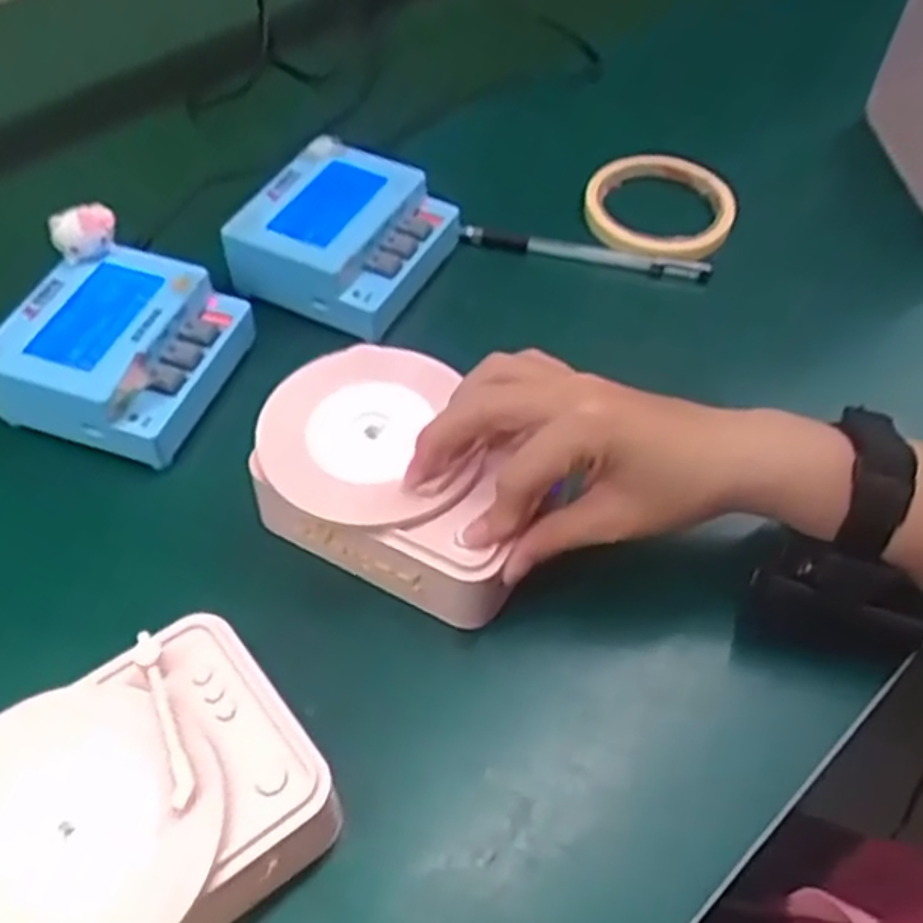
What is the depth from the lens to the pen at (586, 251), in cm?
56.8
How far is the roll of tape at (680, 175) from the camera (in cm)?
59.2
